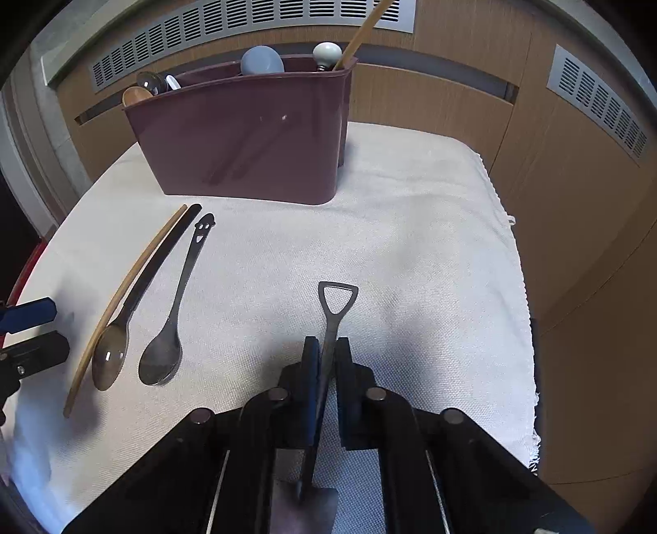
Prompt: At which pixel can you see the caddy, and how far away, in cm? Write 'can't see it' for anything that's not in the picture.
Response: (246, 136), 14.4cm

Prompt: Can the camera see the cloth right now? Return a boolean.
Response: true

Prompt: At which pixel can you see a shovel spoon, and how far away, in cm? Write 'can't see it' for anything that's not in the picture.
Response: (335, 312), 13.9cm

